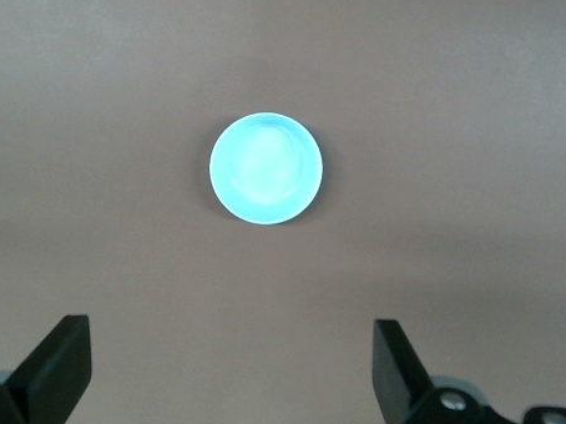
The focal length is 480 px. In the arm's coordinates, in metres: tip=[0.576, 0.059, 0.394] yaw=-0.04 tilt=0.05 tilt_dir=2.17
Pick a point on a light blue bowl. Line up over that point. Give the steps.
Light blue bowl: at (266, 163)
Going straight down, the gripper lands at: (265, 180)
Error right in the picture ≈ 0.001 m
Error up in the picture ≈ 0.019 m
Picture right, in the arm's axes = (cos(yaw), sin(yaw)) = (cos(-0.04), sin(-0.04)) = (0.999, -0.040)
Picture up, in the arm's axes = (-sin(yaw), cos(yaw)) = (0.040, 0.999)
Move = error right × picture right + error up × picture up = 0.001 × (0.999, -0.040) + 0.019 × (0.040, 0.999) = (0.002, 0.019) m
Target = tip + move = (0.576, 0.059) + (0.002, 0.019) = (0.578, 0.078) m
Length of the move = √(0.002² + 0.019²) = 0.019 m
Lined up before moving (within 0.02 m)? 0.019 < 0.02, so yes
